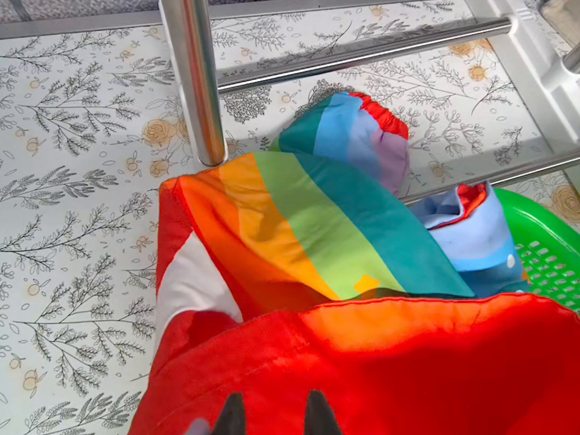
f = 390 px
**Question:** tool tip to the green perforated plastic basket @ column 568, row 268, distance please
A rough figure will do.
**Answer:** Looks like 30 cm.

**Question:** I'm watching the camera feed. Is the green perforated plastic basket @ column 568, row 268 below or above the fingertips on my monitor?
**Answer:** The green perforated plastic basket @ column 568, row 268 appears above the fingertips in the frame.

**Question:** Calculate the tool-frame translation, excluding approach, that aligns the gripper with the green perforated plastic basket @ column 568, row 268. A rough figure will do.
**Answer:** The gripper should go 22 cm right and 10 cm down.

